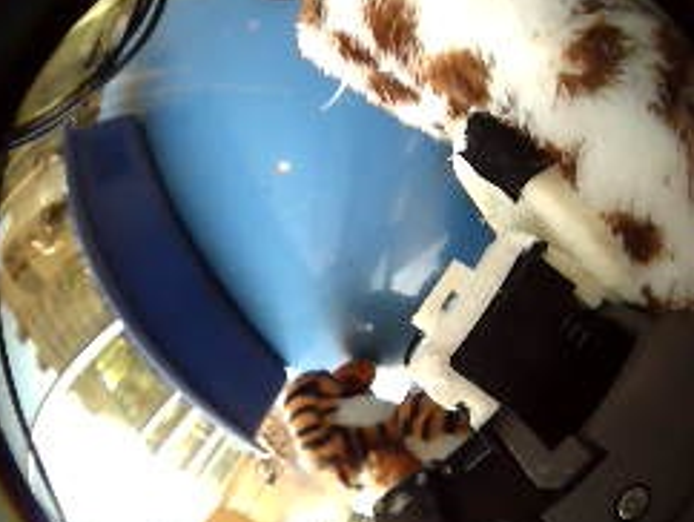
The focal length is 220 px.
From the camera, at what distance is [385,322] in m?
0.135

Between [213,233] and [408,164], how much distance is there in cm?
16.4

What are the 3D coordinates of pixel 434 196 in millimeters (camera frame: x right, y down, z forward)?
(37, -29, 89)

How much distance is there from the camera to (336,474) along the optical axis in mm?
82

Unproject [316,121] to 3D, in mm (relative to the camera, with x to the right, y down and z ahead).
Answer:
(-16, -67, 96)

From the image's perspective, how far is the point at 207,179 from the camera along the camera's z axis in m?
0.147

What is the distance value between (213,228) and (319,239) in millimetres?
107

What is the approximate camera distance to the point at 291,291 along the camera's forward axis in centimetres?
16.1

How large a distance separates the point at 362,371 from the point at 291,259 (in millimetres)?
98

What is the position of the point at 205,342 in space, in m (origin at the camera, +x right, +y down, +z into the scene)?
(-0.131, 0.070, 0.172)

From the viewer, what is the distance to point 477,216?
84 millimetres

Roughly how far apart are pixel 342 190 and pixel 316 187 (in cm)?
1.5

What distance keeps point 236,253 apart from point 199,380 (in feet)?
0.366

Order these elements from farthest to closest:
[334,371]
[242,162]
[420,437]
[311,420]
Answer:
1. [334,371]
2. [242,162]
3. [311,420]
4. [420,437]

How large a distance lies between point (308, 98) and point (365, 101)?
29 millimetres

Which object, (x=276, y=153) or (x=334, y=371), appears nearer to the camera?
(x=276, y=153)

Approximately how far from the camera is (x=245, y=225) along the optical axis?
5.91 inches

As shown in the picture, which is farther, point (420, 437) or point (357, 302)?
point (357, 302)

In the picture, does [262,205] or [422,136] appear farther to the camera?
[262,205]

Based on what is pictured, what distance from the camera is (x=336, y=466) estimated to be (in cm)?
8.4

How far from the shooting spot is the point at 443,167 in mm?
82

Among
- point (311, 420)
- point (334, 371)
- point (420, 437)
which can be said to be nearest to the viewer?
point (420, 437)

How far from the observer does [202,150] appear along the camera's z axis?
137 mm
